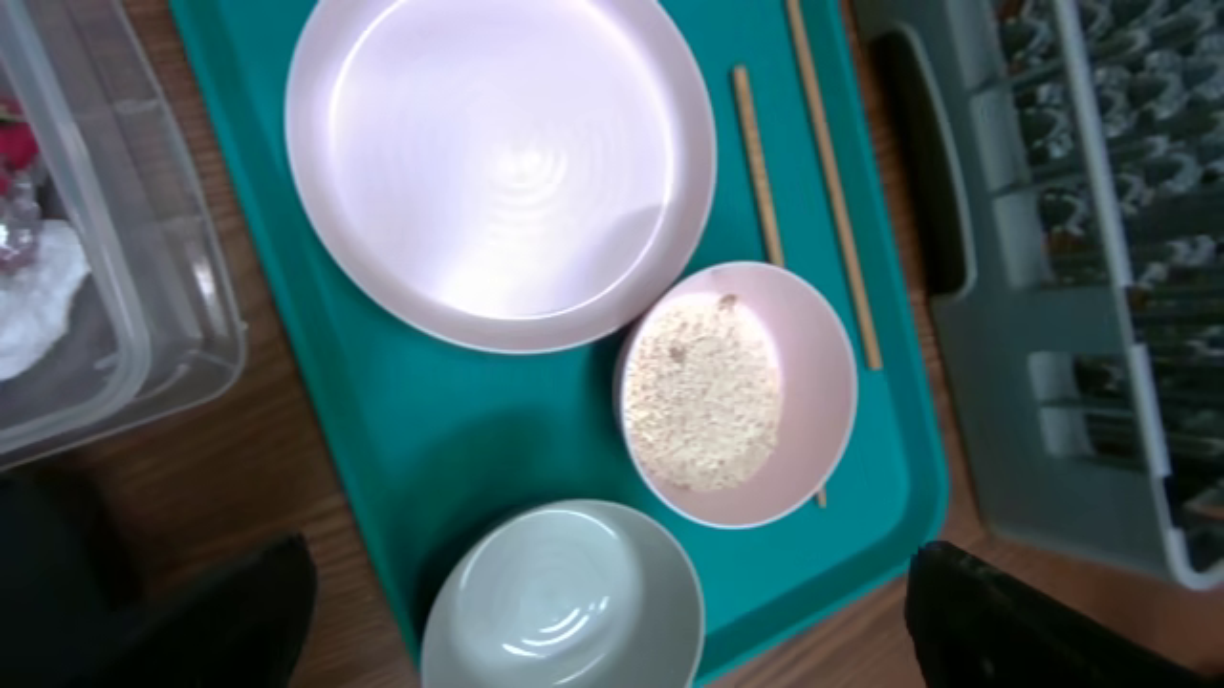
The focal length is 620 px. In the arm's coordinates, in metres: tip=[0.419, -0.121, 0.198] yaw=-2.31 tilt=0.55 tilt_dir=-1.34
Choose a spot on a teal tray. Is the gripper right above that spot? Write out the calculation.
Teal tray: pixel (465, 442)
Where the gripper would land: (465, 414)
Gap right in the image ≈ 0.000 m
Gap up in the image ≈ -0.012 m
Image right, in the arm's axes = (cos(yaw), sin(yaw)) = (cos(-2.31), sin(-2.31)) = (-0.674, -0.739)
Image up, in the arm's axes = (-sin(yaw), cos(yaw)) = (0.739, -0.674)
Move = gap right * image right + gap up * image up = 0.000 * (-0.674, -0.739) + (-0.012) * (0.739, -0.674) = (-0.009, 0.008) m
Goal = tip + move = (0.419, -0.121) + (-0.009, 0.008) = (0.410, -0.113) m
Length of the move = sqrt((-0.009)^2 + 0.008^2) = 0.012 m
Lined up (within 0.02 m)? 0.012 < 0.02, so yes
